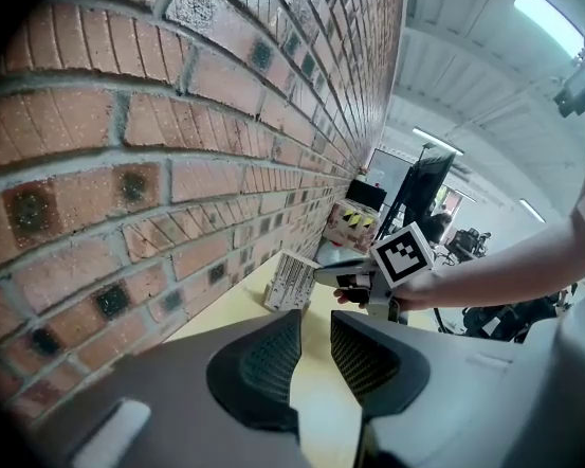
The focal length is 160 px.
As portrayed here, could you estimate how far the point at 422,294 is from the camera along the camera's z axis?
184 mm

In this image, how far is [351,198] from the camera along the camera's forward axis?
5.654 feet

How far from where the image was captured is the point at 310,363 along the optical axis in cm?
25.1

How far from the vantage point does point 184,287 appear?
0.770ft

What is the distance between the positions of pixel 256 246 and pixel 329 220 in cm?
96.0

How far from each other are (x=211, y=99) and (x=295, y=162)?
0.271m

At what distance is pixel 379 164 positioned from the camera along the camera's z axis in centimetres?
248.3

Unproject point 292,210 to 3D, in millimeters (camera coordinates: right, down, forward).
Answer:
(-1, -78, 518)

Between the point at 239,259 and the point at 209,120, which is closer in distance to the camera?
the point at 209,120

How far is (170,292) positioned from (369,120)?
1535mm

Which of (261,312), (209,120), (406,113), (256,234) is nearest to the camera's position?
(209,120)

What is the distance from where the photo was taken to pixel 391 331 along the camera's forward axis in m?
0.065

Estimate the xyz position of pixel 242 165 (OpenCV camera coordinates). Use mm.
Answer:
(-81, -109, 244)

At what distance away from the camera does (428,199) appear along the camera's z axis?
117.9 centimetres

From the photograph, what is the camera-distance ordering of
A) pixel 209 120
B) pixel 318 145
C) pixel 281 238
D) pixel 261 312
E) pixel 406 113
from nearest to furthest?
pixel 209 120 → pixel 261 312 → pixel 318 145 → pixel 281 238 → pixel 406 113

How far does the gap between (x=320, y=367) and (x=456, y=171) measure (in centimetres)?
599.8

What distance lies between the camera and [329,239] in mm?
1335

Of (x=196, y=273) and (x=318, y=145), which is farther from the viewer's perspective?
(x=318, y=145)

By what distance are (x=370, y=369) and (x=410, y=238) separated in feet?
0.550

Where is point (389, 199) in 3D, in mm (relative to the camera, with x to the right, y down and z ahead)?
(1647, -598, 2389)

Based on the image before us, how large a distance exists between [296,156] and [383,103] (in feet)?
6.549

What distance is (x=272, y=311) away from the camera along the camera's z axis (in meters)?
0.342

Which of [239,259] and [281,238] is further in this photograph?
[281,238]
